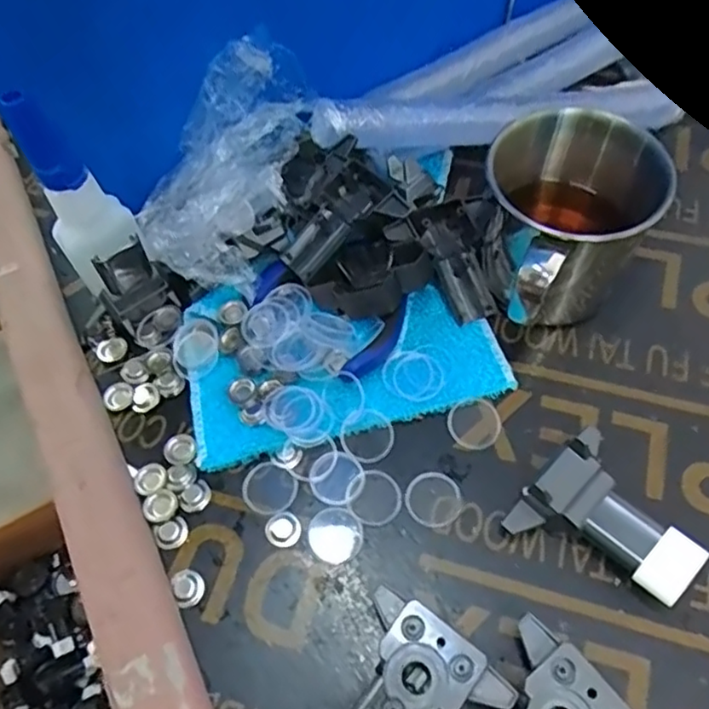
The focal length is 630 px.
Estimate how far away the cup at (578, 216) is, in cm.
28.5
